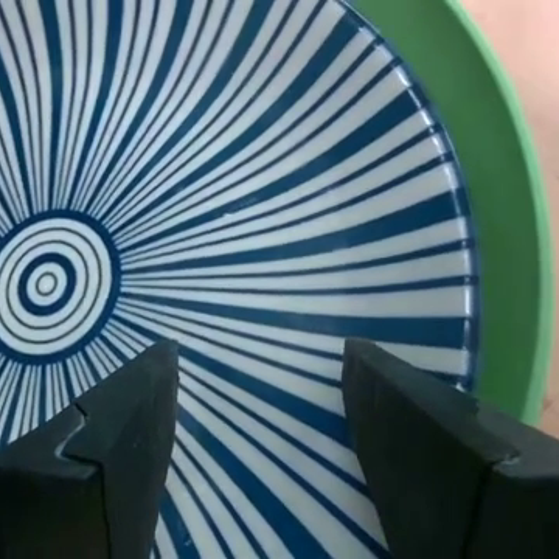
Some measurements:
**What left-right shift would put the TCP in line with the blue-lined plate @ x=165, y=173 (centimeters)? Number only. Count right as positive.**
-3.0

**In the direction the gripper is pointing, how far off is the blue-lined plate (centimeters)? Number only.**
5.9

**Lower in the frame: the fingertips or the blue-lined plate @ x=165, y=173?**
the fingertips

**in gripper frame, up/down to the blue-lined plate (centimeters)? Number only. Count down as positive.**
-3.1

